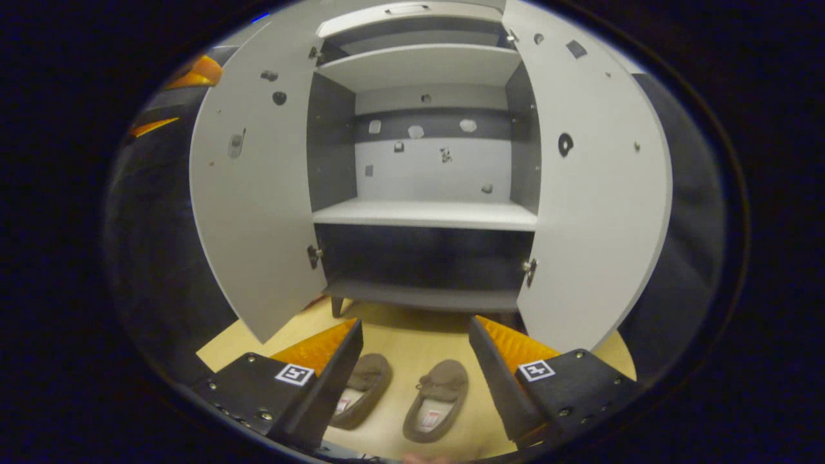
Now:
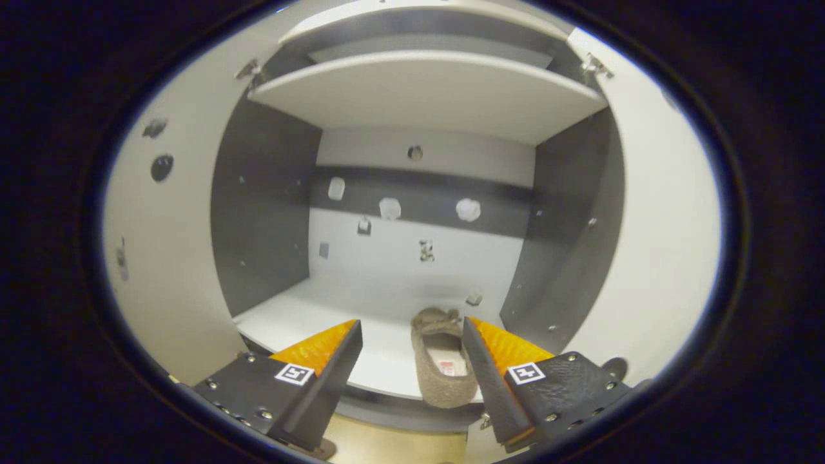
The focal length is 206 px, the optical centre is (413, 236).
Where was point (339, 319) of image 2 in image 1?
[394, 203]
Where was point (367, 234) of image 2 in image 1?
[401, 151]
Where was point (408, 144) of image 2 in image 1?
[420, 94]
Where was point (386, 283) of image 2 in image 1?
[421, 185]
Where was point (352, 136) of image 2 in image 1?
[379, 93]
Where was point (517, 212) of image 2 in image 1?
[501, 124]
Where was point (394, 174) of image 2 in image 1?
[414, 111]
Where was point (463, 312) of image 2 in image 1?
[481, 197]
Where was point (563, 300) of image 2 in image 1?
[535, 150]
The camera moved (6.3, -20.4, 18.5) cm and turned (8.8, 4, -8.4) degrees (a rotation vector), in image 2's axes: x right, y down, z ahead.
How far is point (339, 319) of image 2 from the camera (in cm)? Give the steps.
Same point in image 1: (394, 203)
Lens distortion: too large to triangulate
Estimated depth ~ 34.7 cm
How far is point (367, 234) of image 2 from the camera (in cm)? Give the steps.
Same point in image 1: (401, 151)
Lens distortion: too large to triangulate
Estimated depth ~ 44.7 cm
